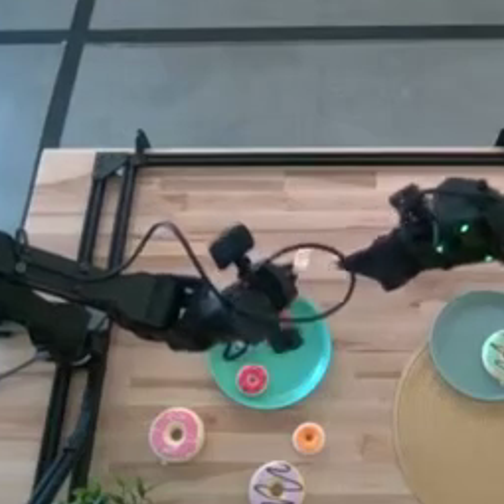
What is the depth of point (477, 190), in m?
0.712
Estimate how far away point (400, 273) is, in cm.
74.0
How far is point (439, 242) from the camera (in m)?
0.784
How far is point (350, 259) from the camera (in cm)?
81.9
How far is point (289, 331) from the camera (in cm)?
85.1
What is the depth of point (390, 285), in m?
0.742
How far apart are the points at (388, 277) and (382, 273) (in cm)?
0.8
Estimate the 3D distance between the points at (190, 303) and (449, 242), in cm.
32.3
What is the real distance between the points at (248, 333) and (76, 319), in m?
0.337
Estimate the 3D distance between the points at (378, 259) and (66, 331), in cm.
47.1
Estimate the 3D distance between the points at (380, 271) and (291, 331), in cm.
17.9
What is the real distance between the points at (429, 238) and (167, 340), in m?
0.343
